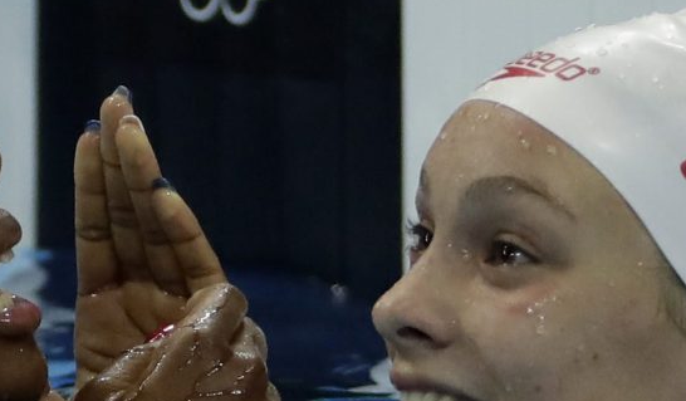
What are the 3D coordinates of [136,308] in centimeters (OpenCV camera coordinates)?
(-34, 18, 696)

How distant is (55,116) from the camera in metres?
17.8

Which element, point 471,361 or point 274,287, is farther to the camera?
point 274,287

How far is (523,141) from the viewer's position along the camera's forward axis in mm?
5224

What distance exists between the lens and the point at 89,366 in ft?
23.0

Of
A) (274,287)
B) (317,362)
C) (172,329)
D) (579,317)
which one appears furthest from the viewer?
(274,287)

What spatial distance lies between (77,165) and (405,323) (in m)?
1.72

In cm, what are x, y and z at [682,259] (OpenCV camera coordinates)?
(41, 7, 518)

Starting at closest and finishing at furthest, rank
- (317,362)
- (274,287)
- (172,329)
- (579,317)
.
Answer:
(579,317) < (172,329) < (317,362) < (274,287)

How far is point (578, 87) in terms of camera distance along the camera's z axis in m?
5.31

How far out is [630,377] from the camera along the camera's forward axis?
16.8 feet

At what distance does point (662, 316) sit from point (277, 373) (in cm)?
966

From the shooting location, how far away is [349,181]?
1898cm

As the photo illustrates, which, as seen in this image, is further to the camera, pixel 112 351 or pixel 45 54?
pixel 45 54

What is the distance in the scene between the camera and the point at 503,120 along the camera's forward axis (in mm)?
5302

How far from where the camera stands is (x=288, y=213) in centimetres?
1876

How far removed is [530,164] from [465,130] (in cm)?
18

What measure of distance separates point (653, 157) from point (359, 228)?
13769mm

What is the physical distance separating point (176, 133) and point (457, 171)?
13.1m

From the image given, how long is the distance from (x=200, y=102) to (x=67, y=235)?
98cm

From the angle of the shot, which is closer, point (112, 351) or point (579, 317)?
point (579, 317)

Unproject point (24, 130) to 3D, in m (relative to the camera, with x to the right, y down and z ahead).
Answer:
(-1.33, -0.30, 17.75)

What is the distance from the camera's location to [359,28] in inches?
758
